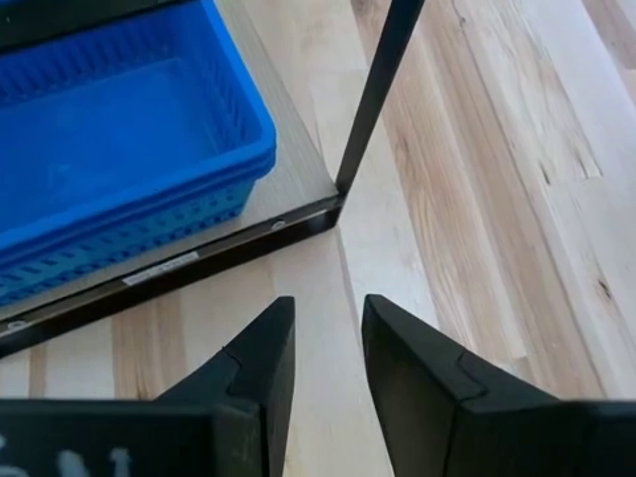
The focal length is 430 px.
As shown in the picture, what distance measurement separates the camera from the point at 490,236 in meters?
0.258

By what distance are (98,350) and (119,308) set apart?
0.081ft

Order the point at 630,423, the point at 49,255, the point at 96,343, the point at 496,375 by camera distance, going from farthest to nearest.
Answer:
the point at 96,343 > the point at 49,255 > the point at 496,375 > the point at 630,423

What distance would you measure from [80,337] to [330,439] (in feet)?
0.469

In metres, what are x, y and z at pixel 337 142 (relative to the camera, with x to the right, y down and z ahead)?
(0.012, -0.060, 0.272)

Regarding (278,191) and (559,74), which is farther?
(559,74)

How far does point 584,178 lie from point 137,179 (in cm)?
26.2

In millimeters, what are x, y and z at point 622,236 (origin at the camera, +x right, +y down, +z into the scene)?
(180, -1, 265)

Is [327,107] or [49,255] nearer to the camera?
[49,255]

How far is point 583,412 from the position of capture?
3.8cm

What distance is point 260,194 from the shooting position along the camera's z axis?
0.209 m

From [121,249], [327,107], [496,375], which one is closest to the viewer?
[496,375]

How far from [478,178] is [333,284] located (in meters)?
0.114

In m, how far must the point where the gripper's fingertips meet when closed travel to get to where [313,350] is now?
0.126

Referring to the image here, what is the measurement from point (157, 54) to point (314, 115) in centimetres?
10.5

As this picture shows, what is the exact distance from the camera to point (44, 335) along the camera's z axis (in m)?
0.213

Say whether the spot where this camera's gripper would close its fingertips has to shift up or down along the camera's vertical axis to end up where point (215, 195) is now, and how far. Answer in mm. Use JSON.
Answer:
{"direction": "up", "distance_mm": 35}

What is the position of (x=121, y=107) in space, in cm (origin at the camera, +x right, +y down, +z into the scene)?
(-9.4, -6.2, 19.9)

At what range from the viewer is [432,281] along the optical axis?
0.808ft

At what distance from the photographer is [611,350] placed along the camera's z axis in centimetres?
24.1

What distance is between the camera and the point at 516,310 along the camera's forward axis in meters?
0.244

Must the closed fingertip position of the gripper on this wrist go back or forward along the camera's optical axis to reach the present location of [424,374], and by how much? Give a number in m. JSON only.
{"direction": "back", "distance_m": 0.042}

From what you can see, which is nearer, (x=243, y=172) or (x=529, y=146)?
(x=243, y=172)

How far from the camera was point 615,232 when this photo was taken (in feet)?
0.870

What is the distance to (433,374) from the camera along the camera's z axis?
0.066 m

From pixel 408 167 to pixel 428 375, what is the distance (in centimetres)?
21.6

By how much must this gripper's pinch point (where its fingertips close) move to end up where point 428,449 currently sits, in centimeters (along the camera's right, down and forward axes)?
(1.4, 1.3, -4.2)
